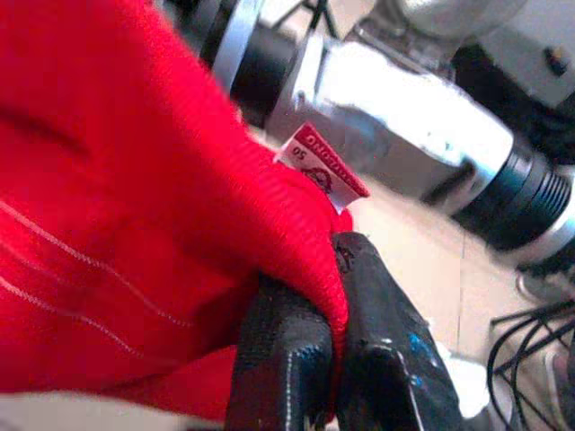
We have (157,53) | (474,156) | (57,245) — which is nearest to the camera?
(157,53)

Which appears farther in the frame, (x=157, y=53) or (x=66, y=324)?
(x=66, y=324)

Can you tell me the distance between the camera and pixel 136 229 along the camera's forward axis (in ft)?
0.285

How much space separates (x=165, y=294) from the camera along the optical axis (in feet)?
0.291

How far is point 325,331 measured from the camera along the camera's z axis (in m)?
0.061

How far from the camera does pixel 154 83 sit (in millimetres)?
58

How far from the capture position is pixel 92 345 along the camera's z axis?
0.094 meters

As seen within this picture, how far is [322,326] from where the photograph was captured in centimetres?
6.1

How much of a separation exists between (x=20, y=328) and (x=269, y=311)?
0.066 meters

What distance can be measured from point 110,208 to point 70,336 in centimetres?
3.6

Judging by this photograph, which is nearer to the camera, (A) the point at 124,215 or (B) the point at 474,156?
(A) the point at 124,215

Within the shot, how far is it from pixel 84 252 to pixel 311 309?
0.058m

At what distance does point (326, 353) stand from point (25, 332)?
7.5 centimetres

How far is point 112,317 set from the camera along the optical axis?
0.317 ft

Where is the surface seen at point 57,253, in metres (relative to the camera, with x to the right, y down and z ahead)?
(-0.054, 0.009, 0.085)

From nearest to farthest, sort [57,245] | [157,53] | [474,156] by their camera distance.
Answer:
1. [157,53]
2. [57,245]
3. [474,156]

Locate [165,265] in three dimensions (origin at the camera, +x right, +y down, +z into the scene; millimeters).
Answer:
(-30, 12, 88)

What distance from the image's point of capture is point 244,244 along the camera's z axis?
6.7 cm

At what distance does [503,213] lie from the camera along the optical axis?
193mm

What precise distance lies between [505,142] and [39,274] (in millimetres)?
202

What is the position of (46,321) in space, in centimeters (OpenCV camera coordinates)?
(-6.0, 2.6, 9.0)

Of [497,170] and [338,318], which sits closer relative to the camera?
[338,318]

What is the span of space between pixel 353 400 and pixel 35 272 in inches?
2.98
